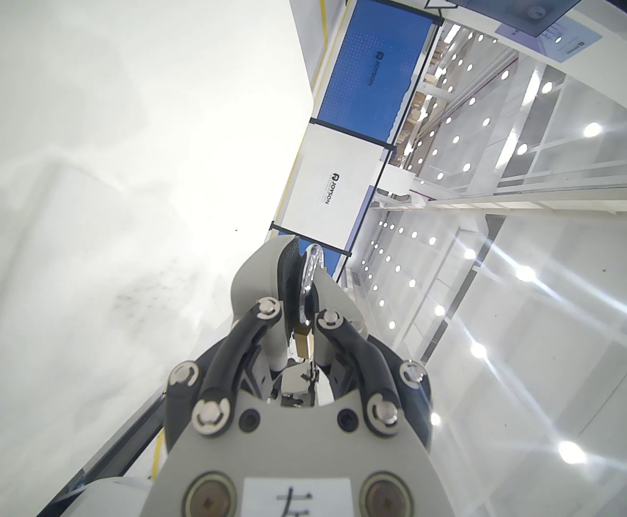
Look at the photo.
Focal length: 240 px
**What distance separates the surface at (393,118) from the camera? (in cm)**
roughly 276.3 centimetres

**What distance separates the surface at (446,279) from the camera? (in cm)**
roughly 678.5 centimetres

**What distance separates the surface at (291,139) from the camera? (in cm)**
roughly 51.6 centimetres

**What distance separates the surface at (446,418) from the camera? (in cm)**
roughly 568.2 centimetres

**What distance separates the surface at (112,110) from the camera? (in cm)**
roughly 14.2 centimetres

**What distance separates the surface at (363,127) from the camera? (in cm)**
roughly 285.8 centimetres

